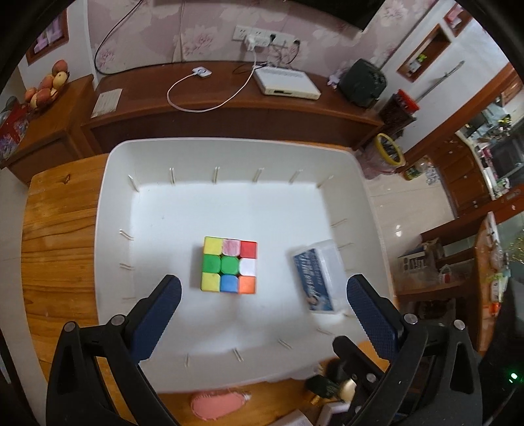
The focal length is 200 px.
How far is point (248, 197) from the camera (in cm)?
28.0
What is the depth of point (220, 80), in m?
0.766
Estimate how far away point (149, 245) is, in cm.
21.8
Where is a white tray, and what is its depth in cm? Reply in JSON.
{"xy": [168, 218], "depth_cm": 23.7}
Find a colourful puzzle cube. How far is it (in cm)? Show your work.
Position in the image: (228, 261)
Edge pixels: (202, 263), (256, 267)
Apparent size = √((256 − 202)² + (267 − 263)²) = 54 px
Physical size ≈ 5.3 cm
Depth = focal length × physical size / apparent size = 200 × 5.3 / 54 = 19.6 cm
